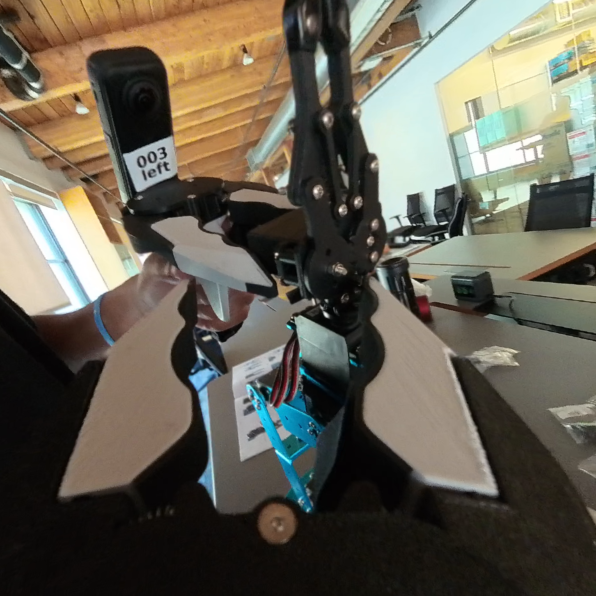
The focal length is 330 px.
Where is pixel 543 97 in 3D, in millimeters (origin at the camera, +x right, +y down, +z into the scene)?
(2680, -2189, 3915)

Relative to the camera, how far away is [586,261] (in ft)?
6.975

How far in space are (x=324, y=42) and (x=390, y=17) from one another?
14.414 feet

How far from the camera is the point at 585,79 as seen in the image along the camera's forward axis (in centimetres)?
354.2

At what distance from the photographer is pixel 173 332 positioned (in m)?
0.097

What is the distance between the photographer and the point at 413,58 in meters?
5.104

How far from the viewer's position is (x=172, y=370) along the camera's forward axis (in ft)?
0.274

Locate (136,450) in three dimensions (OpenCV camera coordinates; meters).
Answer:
(-0.033, 0.031, 0.063)

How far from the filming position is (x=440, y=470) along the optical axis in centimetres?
6.3

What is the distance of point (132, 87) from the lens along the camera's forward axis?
0.199 meters

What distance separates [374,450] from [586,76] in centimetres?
495.7

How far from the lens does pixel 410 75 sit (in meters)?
5.266

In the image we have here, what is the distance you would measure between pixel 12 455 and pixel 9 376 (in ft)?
0.175

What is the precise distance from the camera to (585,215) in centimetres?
215.2

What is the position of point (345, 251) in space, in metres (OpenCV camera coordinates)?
(0.018, -0.018, 0.132)

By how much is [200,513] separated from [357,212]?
0.355 ft
